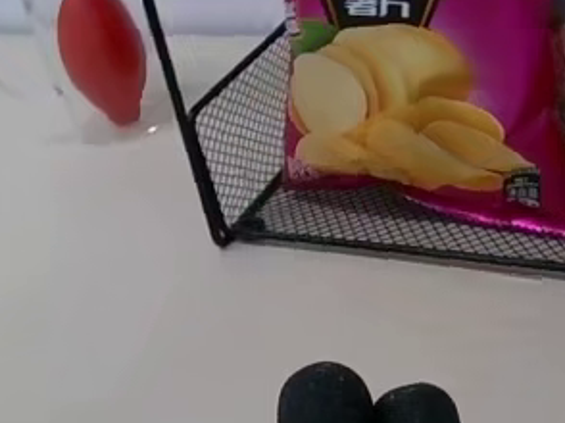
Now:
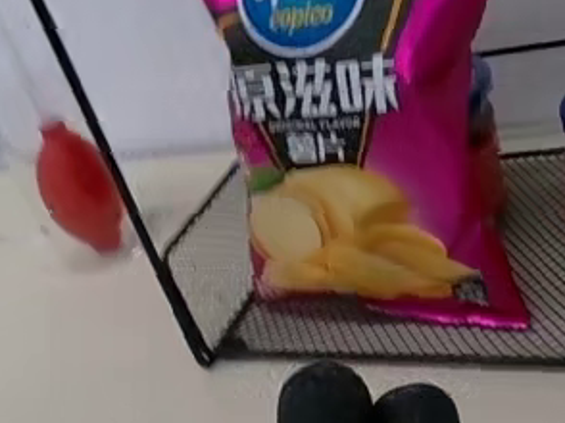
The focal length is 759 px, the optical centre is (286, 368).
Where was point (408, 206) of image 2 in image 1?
[469, 81]
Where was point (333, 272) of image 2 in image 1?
[373, 152]
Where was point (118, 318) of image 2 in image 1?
[131, 190]
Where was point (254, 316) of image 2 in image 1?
[279, 199]
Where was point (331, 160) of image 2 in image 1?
[393, 16]
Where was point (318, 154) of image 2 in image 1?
[378, 8]
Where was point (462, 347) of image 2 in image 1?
[503, 247]
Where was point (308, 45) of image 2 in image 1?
out of view
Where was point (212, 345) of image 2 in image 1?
[231, 223]
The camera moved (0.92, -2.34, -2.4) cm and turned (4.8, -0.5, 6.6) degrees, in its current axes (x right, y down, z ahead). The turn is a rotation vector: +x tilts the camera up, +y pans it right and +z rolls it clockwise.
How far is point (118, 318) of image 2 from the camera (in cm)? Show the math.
Same point in image 1: (131, 190)
Lens distortion: small
Corrected for the turn = (131, 190) rotated by (-4.8, 0.5, -6.6) degrees = (125, 274)
Parallax in y = 274 - 318 = -44 px
Pixels from centre = 274 - 368 = -94 px
Depth = (focal length * move down - pixels from centre * move ahead) / parallax = (759 * (-2.34) - (-94) * (-2.4)) / (-44) = (-1776.06 - 225.6) / (-44) = -2001.66 / (-44) = 45.5 cm
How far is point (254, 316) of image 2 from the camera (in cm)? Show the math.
Same point in image 1: (279, 199)
Lens distortion: small
Corrected for the turn = (279, 199) rotated by (-4.8, 0.5, -6.6) degrees = (270, 266)
Parallax in y = 266 - 316 = -50 px
Pixels from centre = 266 - 368 = -102 px
Depth = (focal length * move down - pixels from centre * move ahead) / parallax = (759 * (-2.34) - (-102) * (-2.4)) / (-50) = (-1776.06 - 244.8) / (-50) = -2020.86 / (-50) = 40.4 cm
